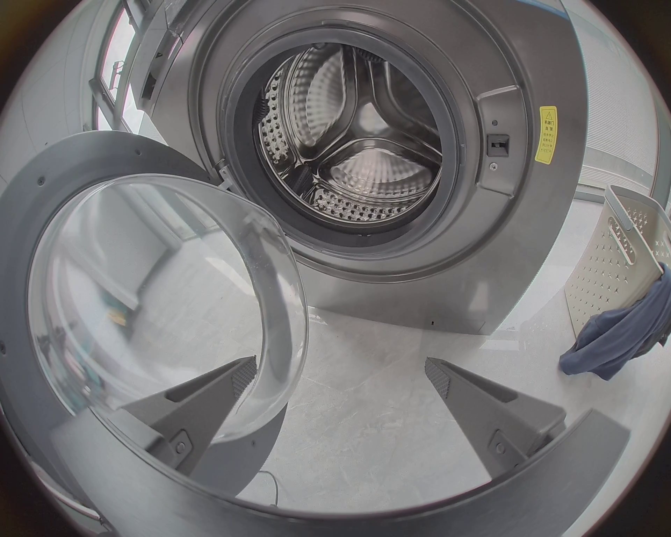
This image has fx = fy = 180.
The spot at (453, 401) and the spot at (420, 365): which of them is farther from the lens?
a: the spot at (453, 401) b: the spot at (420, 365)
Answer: b
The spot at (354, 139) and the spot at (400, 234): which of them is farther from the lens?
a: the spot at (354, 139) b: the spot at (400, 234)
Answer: a
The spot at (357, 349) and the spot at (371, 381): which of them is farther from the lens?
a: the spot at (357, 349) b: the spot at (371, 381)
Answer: a
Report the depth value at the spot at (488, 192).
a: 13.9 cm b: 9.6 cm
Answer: a
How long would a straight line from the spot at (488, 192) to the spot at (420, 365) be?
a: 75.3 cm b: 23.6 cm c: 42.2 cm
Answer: c
